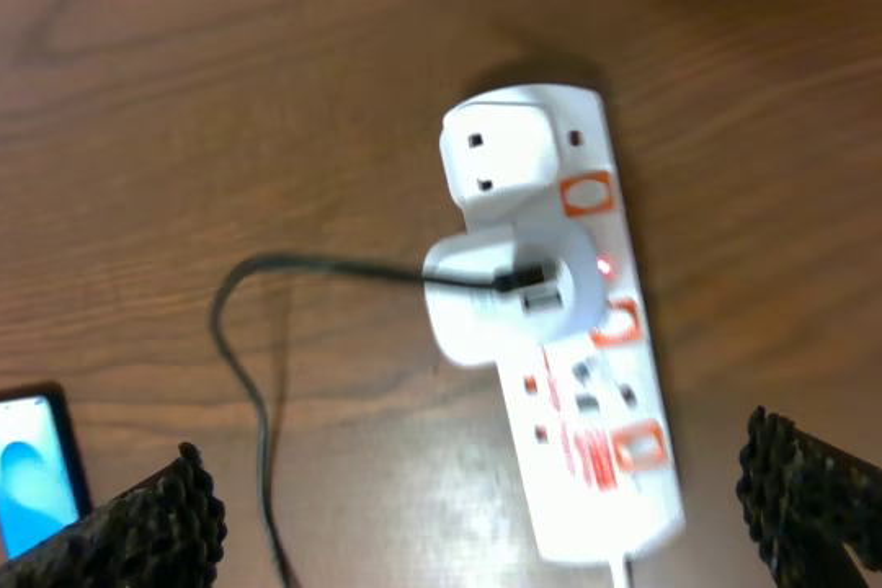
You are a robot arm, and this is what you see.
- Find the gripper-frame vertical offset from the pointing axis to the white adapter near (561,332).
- Move 0.024 m down.
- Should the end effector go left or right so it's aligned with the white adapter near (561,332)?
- Right, I think.
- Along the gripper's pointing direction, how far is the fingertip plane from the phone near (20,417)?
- Looks like 0.197 m.
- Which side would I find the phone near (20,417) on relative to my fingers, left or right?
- Left, I think.
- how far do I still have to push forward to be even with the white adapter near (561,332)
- Approximately 0.100 m.
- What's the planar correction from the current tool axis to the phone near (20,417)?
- The gripper should go 0.282 m left and 0.141 m down.
